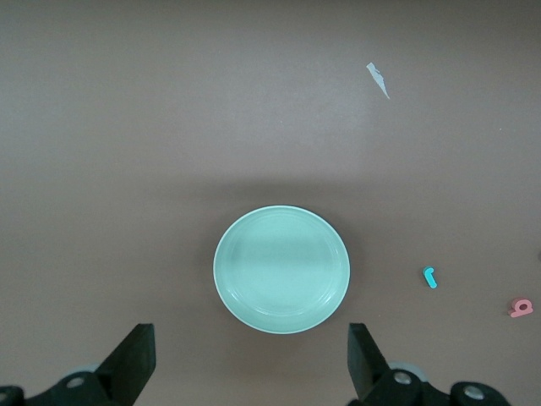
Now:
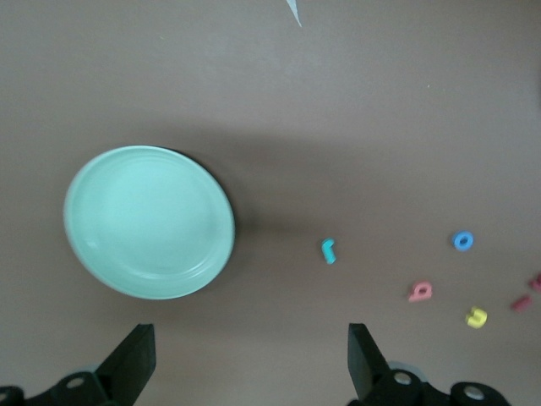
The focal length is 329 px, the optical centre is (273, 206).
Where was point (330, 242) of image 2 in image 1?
[431, 269]
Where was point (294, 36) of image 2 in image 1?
[385, 107]
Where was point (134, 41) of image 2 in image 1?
[261, 127]
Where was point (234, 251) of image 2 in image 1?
[349, 286]
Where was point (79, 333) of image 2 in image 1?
[215, 372]
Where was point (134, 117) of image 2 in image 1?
[262, 184]
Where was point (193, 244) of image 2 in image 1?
[313, 283]
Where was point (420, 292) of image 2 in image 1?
[521, 308]
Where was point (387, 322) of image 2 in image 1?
[493, 340]
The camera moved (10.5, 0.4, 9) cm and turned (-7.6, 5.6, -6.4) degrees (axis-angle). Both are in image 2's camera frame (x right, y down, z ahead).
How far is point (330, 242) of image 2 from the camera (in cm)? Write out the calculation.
Same point in image 1: (431, 269)
Lens distortion: small
With the camera's turn undone = (431, 269) rotated by (7.6, -5.6, 6.4) degrees = (386, 238)
Shift in x = 386 - 330 = 56 px
Pixels from centre = 386 - 273 = 113 px
Depth = (focal length * move right - pixels from centre * move ahead) / shift = (329 * 10.5 - 113 * 9) / 56 = (3454.5 - 1017) / 56 = 2437.5 / 56 = 43.5 cm
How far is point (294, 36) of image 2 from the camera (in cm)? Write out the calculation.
Same point in image 1: (385, 107)
Lens distortion: small
With the camera's turn undone = (385, 107) rotated by (7.6, -5.6, 6.4) degrees = (367, 73)
Shift in x = 367 - 294 = 73 px
Pixels from centre = 367 - 273 = 94 px
Depth = (focal length * move right - pixels from centre * move ahead) / shift = (329 * 10.5 - 94 * 9) / 73 = (3454.5 - 846) / 73 = 2608.5 / 73 = 35.7 cm
